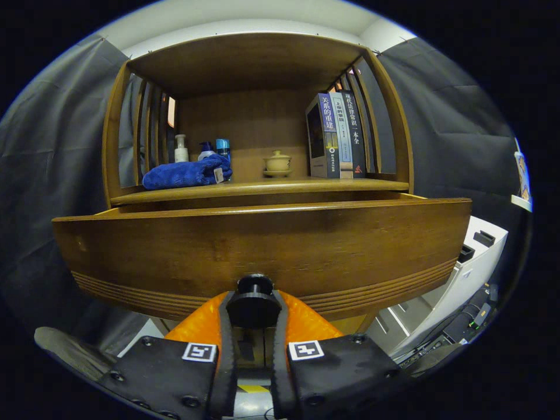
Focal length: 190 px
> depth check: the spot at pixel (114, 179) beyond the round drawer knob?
Yes.
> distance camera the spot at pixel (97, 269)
13.1 centimetres.
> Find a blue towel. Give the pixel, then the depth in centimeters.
(187, 173), 35.0 centimetres
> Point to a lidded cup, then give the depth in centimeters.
(277, 162), 54.1 centimetres
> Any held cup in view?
No.
